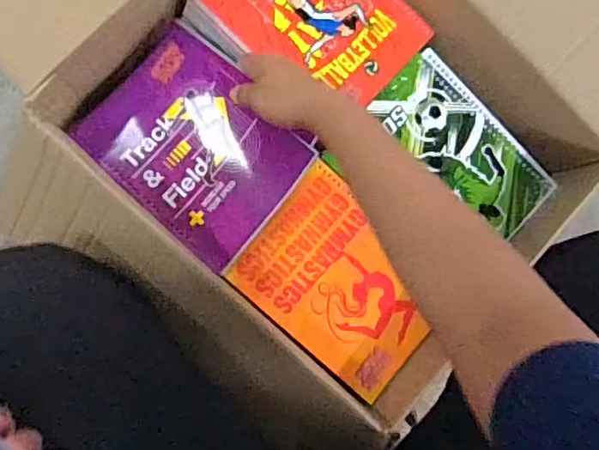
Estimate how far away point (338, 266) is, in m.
0.54
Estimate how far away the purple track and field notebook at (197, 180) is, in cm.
52.7
